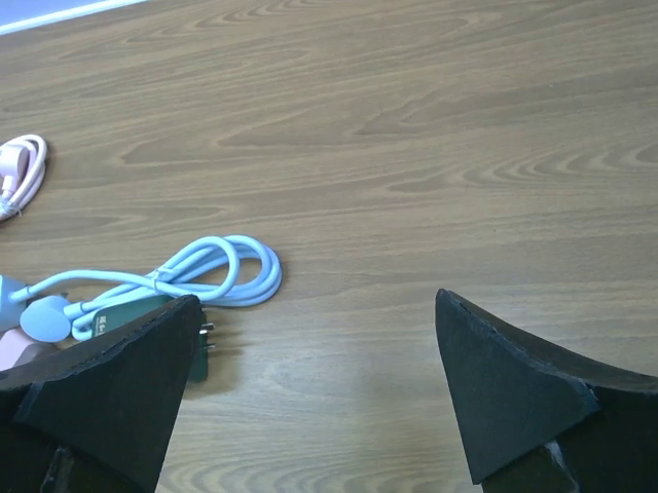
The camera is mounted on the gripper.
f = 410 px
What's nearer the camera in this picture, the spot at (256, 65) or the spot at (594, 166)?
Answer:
the spot at (594, 166)
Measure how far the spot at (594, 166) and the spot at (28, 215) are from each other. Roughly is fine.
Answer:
52 centimeters
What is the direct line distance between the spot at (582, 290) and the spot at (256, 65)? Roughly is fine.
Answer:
35 centimeters
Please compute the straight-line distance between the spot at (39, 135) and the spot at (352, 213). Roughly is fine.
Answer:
39 centimeters
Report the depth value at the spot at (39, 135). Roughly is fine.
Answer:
46 centimeters
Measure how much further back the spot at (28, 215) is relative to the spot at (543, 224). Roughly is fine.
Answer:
13 centimeters
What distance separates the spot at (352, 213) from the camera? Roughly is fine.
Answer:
32 centimeters
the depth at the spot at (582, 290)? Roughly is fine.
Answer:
26 centimeters
